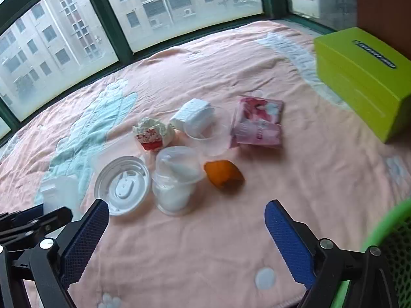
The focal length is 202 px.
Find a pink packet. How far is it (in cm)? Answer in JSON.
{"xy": [257, 124], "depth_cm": 26.8}
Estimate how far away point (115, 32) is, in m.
0.572
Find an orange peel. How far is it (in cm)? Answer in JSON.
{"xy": [222, 173], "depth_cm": 23.5}
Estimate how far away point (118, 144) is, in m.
0.371
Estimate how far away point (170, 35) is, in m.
0.660
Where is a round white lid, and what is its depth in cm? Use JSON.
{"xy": [123, 184], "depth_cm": 28.6}
